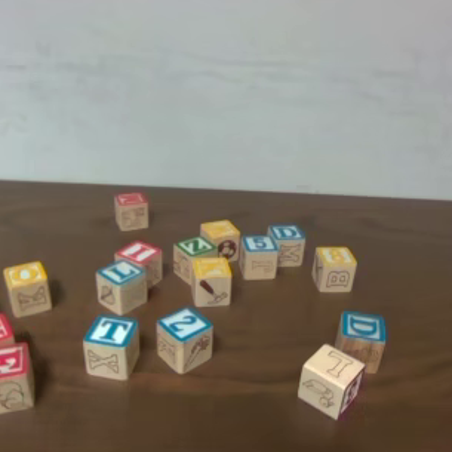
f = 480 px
### If the pale wooden cube at column 332, row 372 were nudged away from the picture's centre line, which way would it travel, left or right?
Right

### If a visual-servo error is the pale wooden cube at column 332, row 372's pixel position minus the pale block at column 111, row 341's, does the x part of that error point left or right?
Right

### Stitching this image onto the right end of a panorama, would the pale block at column 111, row 341 sit nearer the stitch line than the far edge?
Yes

